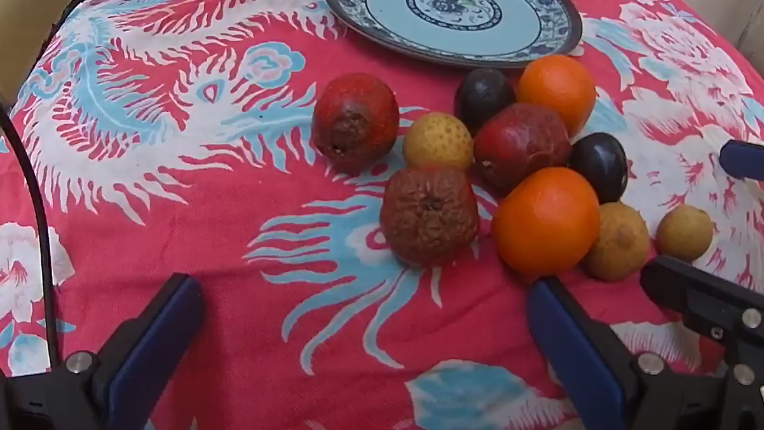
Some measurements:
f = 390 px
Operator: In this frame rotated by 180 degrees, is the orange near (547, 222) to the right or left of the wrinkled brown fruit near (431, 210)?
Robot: left
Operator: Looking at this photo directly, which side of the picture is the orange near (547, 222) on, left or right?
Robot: right
